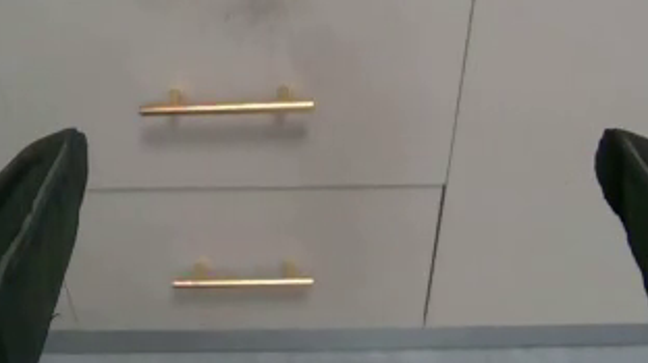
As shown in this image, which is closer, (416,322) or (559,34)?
(559,34)

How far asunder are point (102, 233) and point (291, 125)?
232 millimetres

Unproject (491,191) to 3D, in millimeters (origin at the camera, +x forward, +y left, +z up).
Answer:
(657, -159, -10)

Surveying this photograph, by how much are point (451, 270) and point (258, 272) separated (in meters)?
0.203

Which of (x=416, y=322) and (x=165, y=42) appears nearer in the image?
(x=165, y=42)

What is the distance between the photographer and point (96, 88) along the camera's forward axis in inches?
22.34

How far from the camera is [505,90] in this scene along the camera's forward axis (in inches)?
23.18

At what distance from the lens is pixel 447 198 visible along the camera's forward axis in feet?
2.165

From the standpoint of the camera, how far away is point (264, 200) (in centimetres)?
65.2

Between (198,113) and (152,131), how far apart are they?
5.7cm

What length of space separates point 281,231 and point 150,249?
13.7 centimetres

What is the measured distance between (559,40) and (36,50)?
429 mm

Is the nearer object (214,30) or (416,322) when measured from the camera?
(214,30)

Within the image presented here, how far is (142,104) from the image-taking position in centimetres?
58.0

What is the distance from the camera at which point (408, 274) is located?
2.376 feet

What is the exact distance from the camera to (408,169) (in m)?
0.635

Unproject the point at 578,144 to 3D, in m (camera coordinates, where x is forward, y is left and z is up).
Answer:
(0.628, -0.232, 0.034)

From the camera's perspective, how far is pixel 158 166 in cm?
62.2

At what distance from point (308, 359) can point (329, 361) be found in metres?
0.026

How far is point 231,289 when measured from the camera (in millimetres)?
731

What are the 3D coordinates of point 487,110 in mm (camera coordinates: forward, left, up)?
(601, -143, 62)
